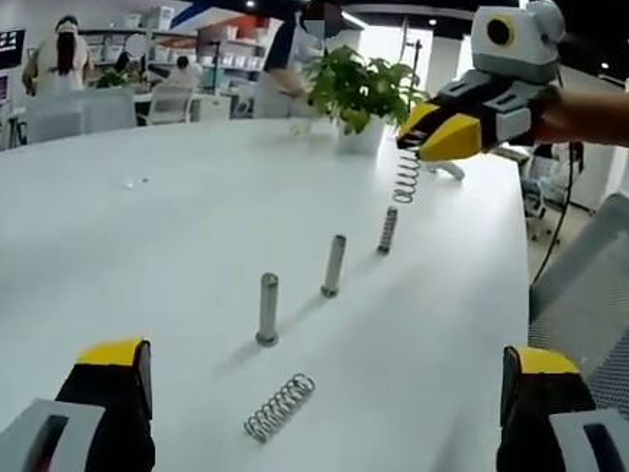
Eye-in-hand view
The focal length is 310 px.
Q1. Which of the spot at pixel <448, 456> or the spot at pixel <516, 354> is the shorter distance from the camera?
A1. the spot at pixel <516, 354>

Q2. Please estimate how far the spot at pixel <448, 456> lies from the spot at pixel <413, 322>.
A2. 13.2 centimeters

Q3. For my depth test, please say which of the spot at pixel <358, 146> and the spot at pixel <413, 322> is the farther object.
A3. the spot at pixel <358, 146>

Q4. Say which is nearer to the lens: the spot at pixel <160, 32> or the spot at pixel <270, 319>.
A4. the spot at pixel <270, 319>

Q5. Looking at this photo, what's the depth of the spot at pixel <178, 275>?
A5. 27.1 centimeters

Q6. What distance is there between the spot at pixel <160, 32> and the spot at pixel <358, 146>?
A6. 500.6 centimeters

